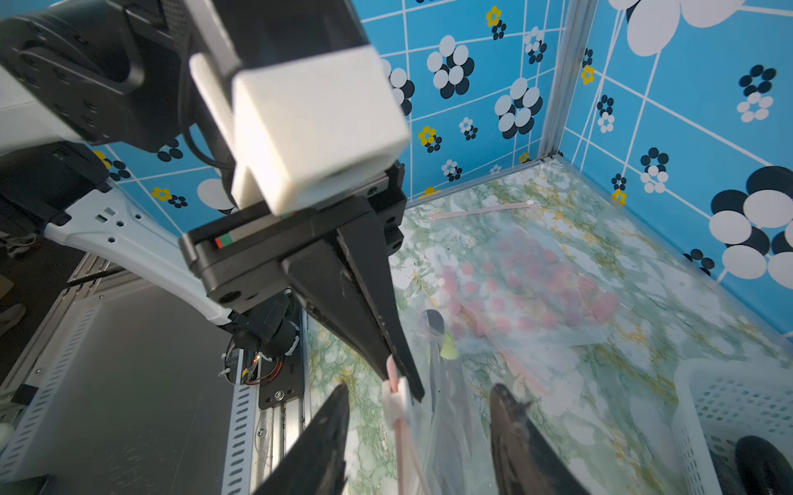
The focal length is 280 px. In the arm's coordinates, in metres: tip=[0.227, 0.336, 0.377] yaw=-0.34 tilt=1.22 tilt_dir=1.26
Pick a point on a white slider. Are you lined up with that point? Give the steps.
White slider: at (395, 400)
Where the gripper would land, going straight down: (419, 422)
Offset right in the picture ≈ -0.010 m
Offset up in the picture ≈ 0.007 m
Picture right, in the arm's axes = (cos(yaw), sin(yaw)) = (cos(-0.34), sin(-0.34)) = (0.943, -0.333)
Picture up, in the arm's axes = (-sin(yaw), cos(yaw)) = (0.333, 0.943)
Move = offset right × picture right + offset up × picture up = -0.010 × (0.943, -0.333) + 0.007 × (0.333, 0.943) = (-0.007, 0.010) m
New position = tip + move = (0.227, 0.336) + (-0.007, 0.010) = (0.220, 0.346) m
Distance to move = √((-0.007)² + 0.010²) = 0.012 m
Lined up (within 0.02 m)? 0.012 < 0.02, so yes
